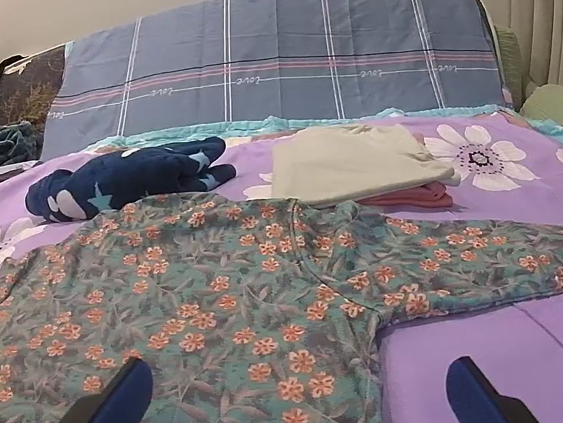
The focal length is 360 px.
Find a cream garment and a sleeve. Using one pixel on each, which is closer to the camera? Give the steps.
Cream garment: pixel (325, 165), depth ≈ 44.8 cm
Sleeve: pixel (403, 269), depth ≈ 31.0 cm
Comparison: 31.0 < 44.8
Closer to the camera: sleeve
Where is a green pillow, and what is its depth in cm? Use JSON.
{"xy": [562, 104], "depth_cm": 83.7}
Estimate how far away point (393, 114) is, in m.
0.908
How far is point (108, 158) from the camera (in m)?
0.483
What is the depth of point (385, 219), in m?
0.371
